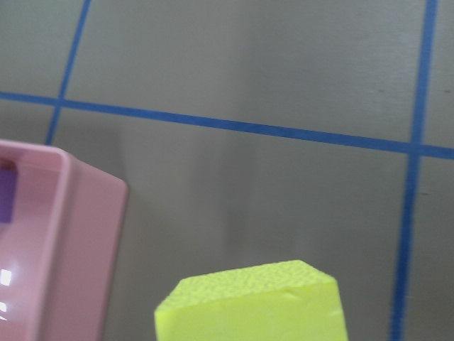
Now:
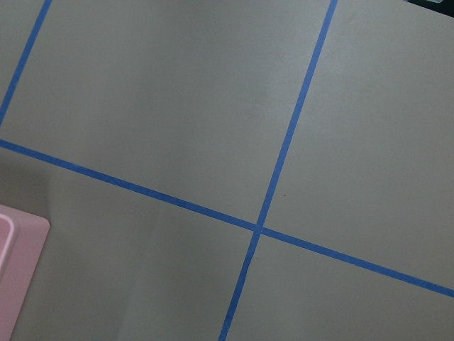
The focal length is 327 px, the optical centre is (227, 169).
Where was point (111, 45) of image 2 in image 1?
out of view
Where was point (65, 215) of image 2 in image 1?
[144, 173]
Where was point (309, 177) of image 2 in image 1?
out of view
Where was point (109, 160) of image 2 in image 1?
[187, 96]
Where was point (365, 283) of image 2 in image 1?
out of view
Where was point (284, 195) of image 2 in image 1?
out of view
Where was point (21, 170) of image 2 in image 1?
[90, 129]
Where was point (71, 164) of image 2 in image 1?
[143, 111]
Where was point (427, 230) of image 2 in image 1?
out of view
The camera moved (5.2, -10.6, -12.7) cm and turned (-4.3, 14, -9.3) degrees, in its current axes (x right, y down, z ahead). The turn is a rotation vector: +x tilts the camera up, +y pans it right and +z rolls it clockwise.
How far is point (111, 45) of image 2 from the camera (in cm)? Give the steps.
Match in image 1: out of view, so can't triangulate
Depth by eye ≈ 47.6 cm
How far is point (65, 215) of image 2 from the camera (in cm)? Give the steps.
Match in image 1: (144, 173)
Lens distortion: small
Corrected for the turn = (144, 173) rotated by (4.3, -14, 9.3) degrees = (54, 126)
Disparity in y = 126 - 215 = -89 px
Pixels from centre = 126 - 169 = -43 px
Depth = (focal length * move down - pixels from centre * move ahead) / disparity = (327 * (-10.6) - (-43) * (-12.7)) / (-89) = (-3466.2 - 546.1) / (-89) = -4012.3 / (-89) = 45.1 cm
